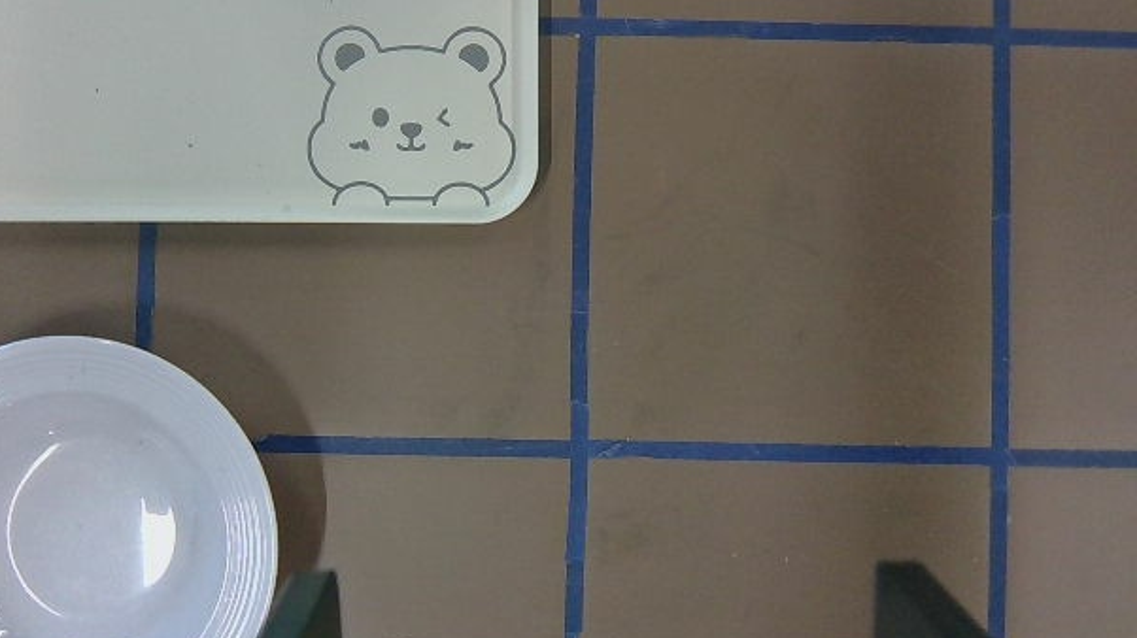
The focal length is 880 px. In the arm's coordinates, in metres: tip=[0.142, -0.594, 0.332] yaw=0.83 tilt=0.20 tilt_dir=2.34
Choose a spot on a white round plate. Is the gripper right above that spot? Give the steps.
White round plate: pixel (102, 523)
Where the gripper would land: (554, 423)
Error right in the picture ~ -0.252 m
Error up in the picture ~ -0.049 m
Picture right, in the arm's axes = (cos(yaw), sin(yaw)) = (cos(0.83), sin(0.83)) = (0.675, 0.738)
Picture up, in the arm's axes = (-sin(yaw), cos(yaw)) = (-0.738, 0.675)
Move = error right * picture right + error up * picture up = -0.252 * (0.675, 0.738) + (-0.049) * (-0.738, 0.675) = (-0.134, -0.219) m
New position = tip + move = (0.142, -0.594) + (-0.134, -0.219) = (0.008, -0.813) m
Distance to move = sqrt((-0.134)**2 + (-0.219)**2) = 0.257 m
Lined up (within 0.02 m)? 0.257 >= 0.02, so no
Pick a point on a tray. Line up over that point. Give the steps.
Tray: pixel (199, 16)
Where the gripper would land: (554, 423)
Error right in the picture ~ -0.196 m
Error up in the picture ~ 0.235 m
Picture right, in the arm's axes = (cos(yaw), sin(yaw)) = (cos(0.83), sin(0.83)) = (0.675, 0.738)
Picture up, in the arm's axes = (-sin(yaw), cos(yaw)) = (-0.738, 0.675)
Move = error right * picture right + error up * picture up = -0.196 * (0.675, 0.738) + 0.235 * (-0.738, 0.675) = (-0.306, 0.014) m
New position = tip + move = (0.142, -0.594) + (-0.306, 0.014) = (-0.164, -0.580) m
Distance to move = sqrt((-0.306)**2 + 0.014**2) = 0.306 m
Lined up before moving (within 0.02 m)? 0.306 >= 0.02, so no
